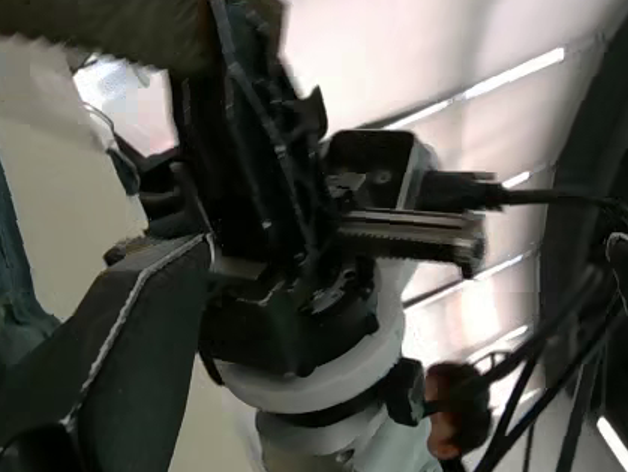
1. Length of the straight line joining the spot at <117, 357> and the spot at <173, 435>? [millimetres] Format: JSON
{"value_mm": 23}
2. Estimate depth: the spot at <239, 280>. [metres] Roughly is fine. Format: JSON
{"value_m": 0.16}
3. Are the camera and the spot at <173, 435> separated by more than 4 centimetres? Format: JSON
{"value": true}
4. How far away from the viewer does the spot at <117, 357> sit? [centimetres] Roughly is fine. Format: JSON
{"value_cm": 7}
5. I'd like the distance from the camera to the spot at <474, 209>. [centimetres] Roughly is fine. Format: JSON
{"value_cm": 20}
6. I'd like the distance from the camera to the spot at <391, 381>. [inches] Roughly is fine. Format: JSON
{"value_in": 8}
